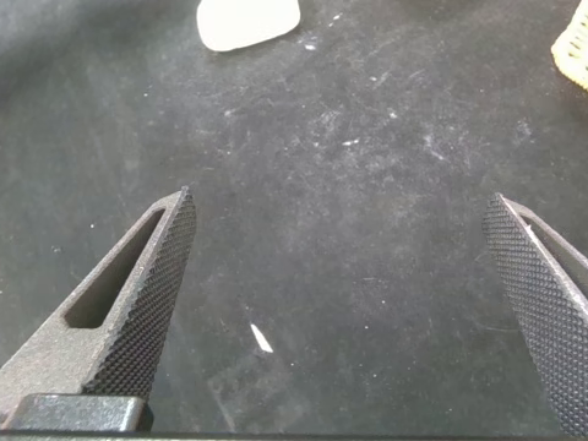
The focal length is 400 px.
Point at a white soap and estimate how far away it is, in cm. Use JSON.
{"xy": [240, 23], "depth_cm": 33.6}
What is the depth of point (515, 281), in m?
0.107
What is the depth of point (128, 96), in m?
0.356
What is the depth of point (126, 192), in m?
0.319
